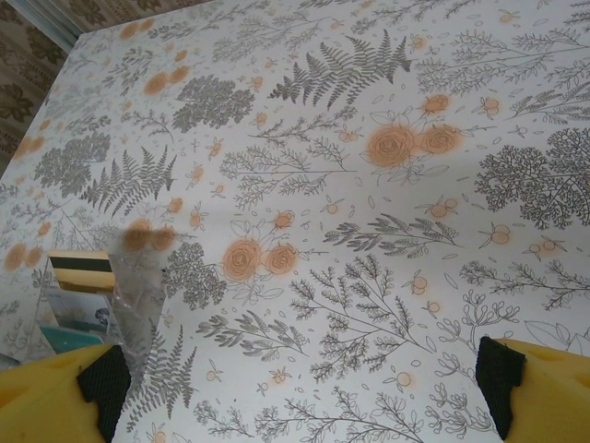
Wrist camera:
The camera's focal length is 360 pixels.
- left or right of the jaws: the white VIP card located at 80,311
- Left, I think.
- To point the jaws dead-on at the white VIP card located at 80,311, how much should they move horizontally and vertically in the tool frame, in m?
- Move the gripper 0.202 metres to the left and 0.145 metres down.
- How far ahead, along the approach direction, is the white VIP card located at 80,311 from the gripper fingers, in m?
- That'd be 0.198 metres.
